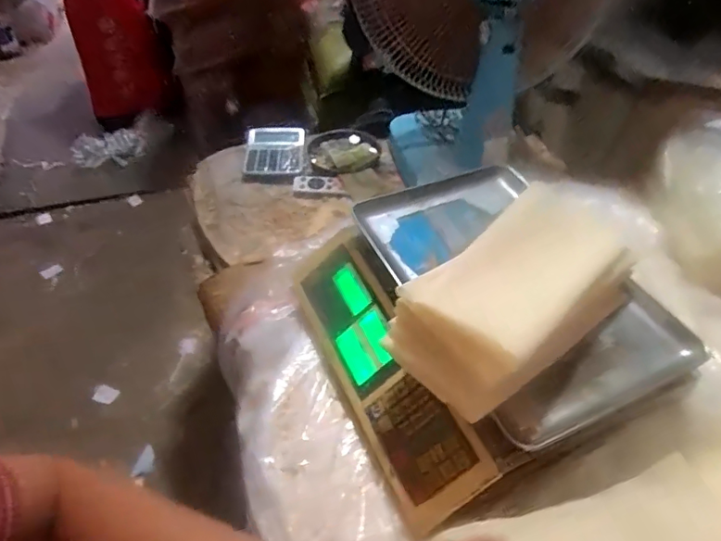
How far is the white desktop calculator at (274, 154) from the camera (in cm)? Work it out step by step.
Opposite edges: (245, 150), (305, 151)
True span ≈ 10.4 cm
Span in the image = √((305 − 245)² + (151 − 150)²) = 60 px
Focal length ≈ 520 px
Distance = focal length × true span ÷ span in the image = 520 × 10.4 ÷ 60 = 90.1 cm
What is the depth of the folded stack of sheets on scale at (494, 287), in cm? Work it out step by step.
Opposite edges: (409, 373), (605, 218)
True span ≈ 23.7 cm
Span in the image = √((605 − 409)² + (373 − 218)²) = 250 px
Distance = focal length × true span ÷ span in the image = 520 × 23.7 ÷ 250 = 49.3 cm
